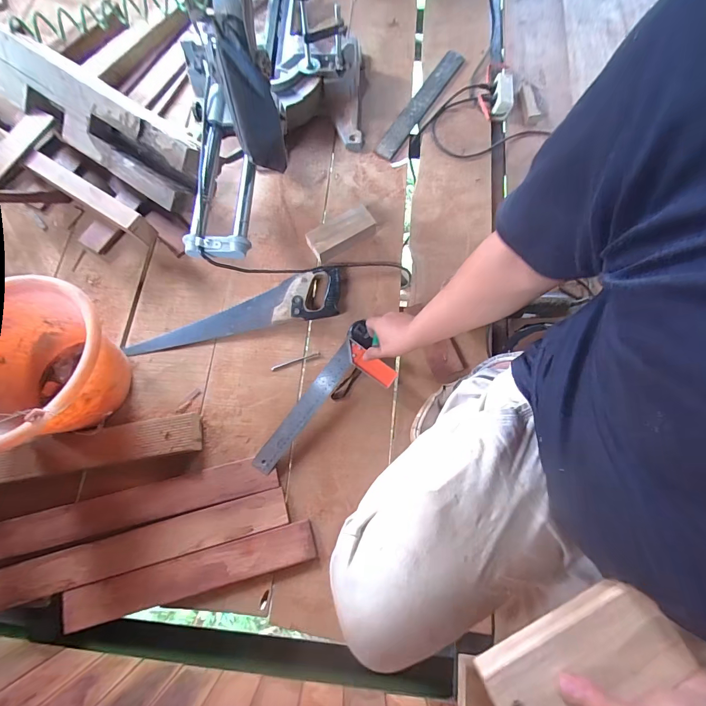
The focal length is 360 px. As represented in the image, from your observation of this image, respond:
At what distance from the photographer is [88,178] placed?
0.857 m

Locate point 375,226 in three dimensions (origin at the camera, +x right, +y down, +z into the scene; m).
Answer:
(0.051, -0.288, 0.811)

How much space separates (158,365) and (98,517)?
29.5 centimetres

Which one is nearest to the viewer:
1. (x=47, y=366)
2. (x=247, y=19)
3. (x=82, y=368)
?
(x=82, y=368)

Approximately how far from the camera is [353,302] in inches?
30.73

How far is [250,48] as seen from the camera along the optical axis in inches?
24.92

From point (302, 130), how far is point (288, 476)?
32.94 inches

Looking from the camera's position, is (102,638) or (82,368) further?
(102,638)

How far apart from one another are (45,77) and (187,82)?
30.1 cm

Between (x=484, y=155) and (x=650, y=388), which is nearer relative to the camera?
(x=650, y=388)

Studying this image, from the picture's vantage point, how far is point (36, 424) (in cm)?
51.6

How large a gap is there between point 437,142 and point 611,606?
0.973 m

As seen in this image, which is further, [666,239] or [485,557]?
[485,557]

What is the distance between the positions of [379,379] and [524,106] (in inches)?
33.53

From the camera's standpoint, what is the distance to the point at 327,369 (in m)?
0.708

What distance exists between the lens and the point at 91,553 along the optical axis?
634 millimetres

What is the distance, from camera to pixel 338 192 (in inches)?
34.43

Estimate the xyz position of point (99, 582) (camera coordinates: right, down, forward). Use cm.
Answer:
(-44.1, 39.9, 62.0)

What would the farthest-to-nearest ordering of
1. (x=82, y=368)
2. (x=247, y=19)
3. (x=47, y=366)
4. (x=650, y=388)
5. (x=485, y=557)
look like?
1. (x=47, y=366)
2. (x=247, y=19)
3. (x=82, y=368)
4. (x=485, y=557)
5. (x=650, y=388)

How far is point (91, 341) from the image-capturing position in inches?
21.91

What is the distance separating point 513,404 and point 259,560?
51.5cm

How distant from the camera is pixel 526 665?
0.910ft

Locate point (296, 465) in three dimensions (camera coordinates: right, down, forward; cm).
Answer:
(-11.0, 21.9, 69.7)
